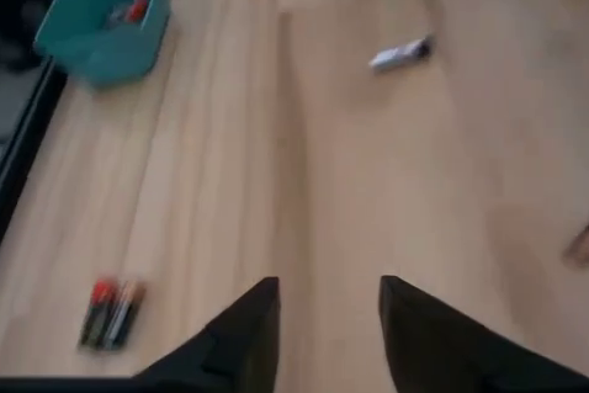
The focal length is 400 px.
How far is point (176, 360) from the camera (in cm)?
6.2
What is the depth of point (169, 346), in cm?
25.7
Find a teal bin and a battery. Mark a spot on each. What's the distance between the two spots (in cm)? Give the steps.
Teal bin: at (107, 56), depth ≈ 37.7 cm
Battery: at (132, 291), depth ≈ 27.1 cm
Gap in the image plane ≈ 21.7 cm
Depth gap = 37.7 - 27.1 = 10.6 cm
Total distance = √(gap in the image plane² + depth gap²) = √(21.7² + 10.6²) = 24.2 cm
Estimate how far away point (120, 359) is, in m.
0.261
